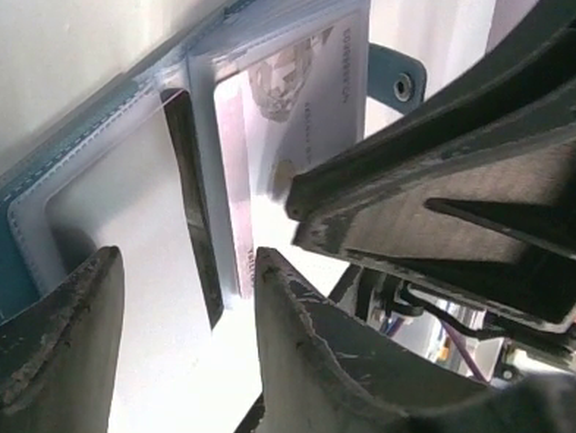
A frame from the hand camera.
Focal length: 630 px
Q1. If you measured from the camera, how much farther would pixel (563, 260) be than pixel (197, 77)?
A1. 3.7 cm

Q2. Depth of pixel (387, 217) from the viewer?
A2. 18.0 cm

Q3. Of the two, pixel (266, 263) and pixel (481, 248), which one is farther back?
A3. pixel (481, 248)

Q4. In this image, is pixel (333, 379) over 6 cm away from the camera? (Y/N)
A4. Y

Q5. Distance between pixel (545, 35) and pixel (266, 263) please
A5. 11.8 cm

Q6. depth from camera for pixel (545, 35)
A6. 19.3 cm

